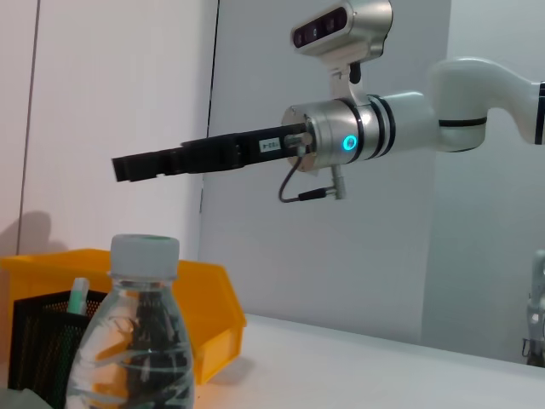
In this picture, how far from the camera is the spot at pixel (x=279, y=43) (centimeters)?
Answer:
It's roughly 93.1 cm from the lens.
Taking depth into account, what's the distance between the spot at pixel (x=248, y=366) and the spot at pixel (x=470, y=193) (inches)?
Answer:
Looks like 87.6 in.
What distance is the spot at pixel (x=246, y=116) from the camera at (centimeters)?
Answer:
94.8 cm or so.
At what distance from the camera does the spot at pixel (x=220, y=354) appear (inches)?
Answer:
20.7 in, roughly.
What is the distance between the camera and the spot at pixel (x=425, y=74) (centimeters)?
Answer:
That's 85.1 cm.
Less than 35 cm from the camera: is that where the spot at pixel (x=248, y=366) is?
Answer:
Nope.
